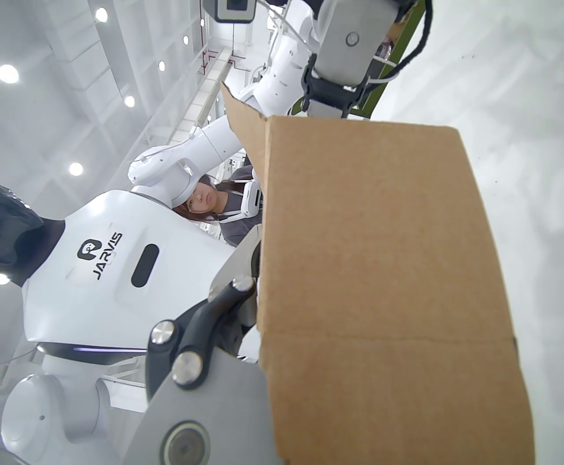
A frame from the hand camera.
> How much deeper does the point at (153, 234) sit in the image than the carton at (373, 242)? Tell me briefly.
Something like 290 millimetres.
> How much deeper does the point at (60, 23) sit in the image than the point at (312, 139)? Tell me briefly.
Something like 2737 millimetres.
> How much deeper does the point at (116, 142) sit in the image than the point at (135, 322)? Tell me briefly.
Something like 4091 millimetres.
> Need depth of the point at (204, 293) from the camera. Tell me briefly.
368 millimetres from the camera.
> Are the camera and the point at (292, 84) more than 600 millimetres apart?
No.
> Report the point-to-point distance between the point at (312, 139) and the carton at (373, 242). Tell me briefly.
Just about 43 millimetres.
